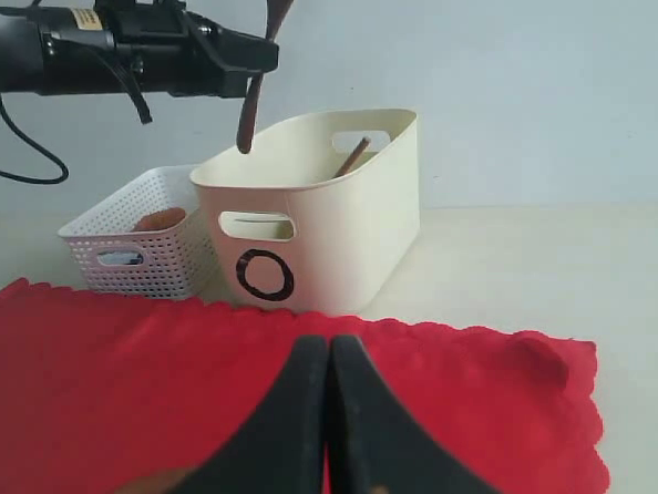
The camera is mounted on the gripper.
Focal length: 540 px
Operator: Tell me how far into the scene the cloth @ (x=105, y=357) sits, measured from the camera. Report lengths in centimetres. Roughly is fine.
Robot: 47 cm
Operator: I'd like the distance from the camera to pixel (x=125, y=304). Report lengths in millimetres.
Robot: 546 mm
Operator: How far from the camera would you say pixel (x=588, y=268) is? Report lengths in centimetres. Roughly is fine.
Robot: 53 cm
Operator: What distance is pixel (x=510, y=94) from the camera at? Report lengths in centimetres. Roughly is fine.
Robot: 60 cm
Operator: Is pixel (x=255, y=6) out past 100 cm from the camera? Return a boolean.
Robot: false
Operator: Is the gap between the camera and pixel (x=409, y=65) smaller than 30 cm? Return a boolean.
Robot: false
